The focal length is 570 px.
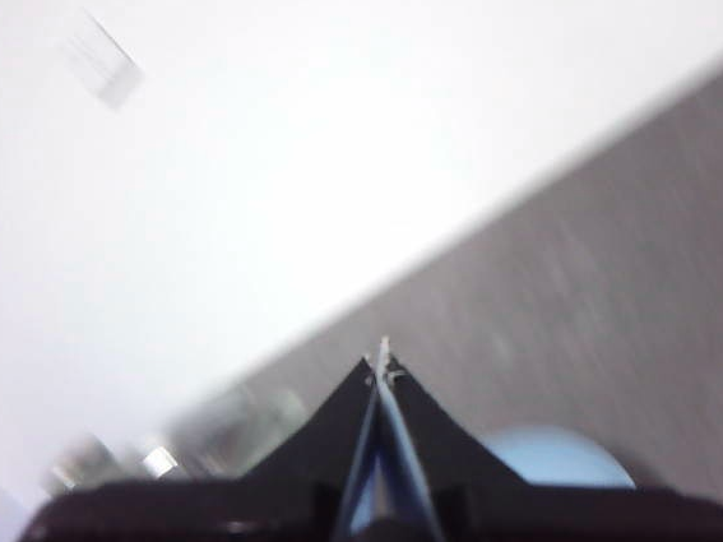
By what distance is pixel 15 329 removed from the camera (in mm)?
1098

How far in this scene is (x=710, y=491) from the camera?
0.295 meters

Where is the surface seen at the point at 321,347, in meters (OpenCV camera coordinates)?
(-0.063, 0.123, 0.924)

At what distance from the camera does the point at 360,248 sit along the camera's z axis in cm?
90.1

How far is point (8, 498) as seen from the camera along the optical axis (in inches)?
52.21

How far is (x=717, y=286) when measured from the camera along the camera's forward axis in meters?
0.409

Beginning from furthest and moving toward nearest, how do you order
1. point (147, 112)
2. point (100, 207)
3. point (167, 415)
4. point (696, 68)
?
point (167, 415) → point (100, 207) → point (147, 112) → point (696, 68)

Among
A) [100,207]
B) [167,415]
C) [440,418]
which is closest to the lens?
[440,418]

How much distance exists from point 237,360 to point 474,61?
0.657 metres

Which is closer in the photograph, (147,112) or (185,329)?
(147,112)

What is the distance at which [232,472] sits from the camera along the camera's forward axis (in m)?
0.534

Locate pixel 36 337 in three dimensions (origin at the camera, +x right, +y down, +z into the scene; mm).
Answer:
(-606, 123, 1101)

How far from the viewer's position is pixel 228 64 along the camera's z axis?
2.583 ft

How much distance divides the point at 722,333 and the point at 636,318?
2.92 inches

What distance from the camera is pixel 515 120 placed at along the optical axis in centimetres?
75.0

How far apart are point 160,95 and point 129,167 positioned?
0.441 ft

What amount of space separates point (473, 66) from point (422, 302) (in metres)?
0.315

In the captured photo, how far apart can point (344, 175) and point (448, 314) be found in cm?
28.0

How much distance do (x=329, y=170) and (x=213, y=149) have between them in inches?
6.91

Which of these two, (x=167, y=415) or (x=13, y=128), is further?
(x=167, y=415)

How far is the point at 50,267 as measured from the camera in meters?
1.015

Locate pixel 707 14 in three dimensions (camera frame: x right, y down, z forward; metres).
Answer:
(0.394, -0.292, 0.639)

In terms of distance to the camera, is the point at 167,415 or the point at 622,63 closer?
the point at 622,63
